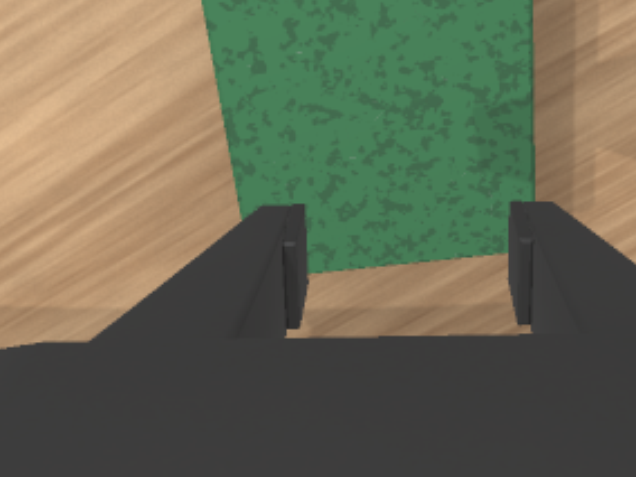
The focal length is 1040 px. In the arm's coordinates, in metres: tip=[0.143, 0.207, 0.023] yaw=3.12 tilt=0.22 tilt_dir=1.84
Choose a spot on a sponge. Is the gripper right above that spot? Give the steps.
Sponge: pixel (370, 14)
Spot straight below the gripper: (388, 83)
Offset right in the image: about -0.003 m
Offset up in the image: about 0.016 m
Image right, in the arm's axes = (cos(yaw), sin(yaw)) = (cos(3.12), sin(3.12)) = (-1.000, 0.022)
Image up, in the arm's axes = (-sin(yaw), cos(yaw)) = (-0.022, -1.000)
Move = offset right * image right + offset up * image up = -0.003 * (-1.000, 0.022) + 0.016 * (-0.022, -1.000) = (0.003, -0.016) m
Target = tip + move = (0.143, 0.207) + (0.003, -0.016) = (0.146, 0.191) m
Distance to move = sqrt(0.003^2 + (-0.016)^2) = 0.016 m
Lined up (within 0.02 m)? 0.016 < 0.02, so yes
